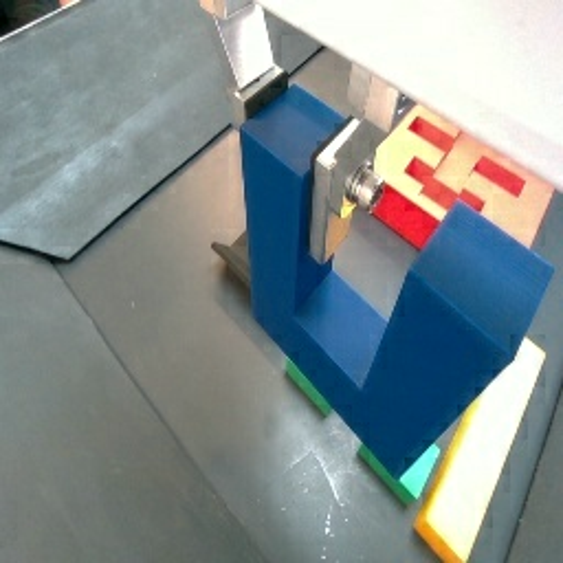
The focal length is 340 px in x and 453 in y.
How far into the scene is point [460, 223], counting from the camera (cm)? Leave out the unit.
10.5

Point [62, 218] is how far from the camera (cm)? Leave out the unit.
45.2

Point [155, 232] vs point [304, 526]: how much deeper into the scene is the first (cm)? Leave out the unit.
15.6

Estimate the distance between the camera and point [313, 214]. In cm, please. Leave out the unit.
12.7

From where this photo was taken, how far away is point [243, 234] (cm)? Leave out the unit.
47.6

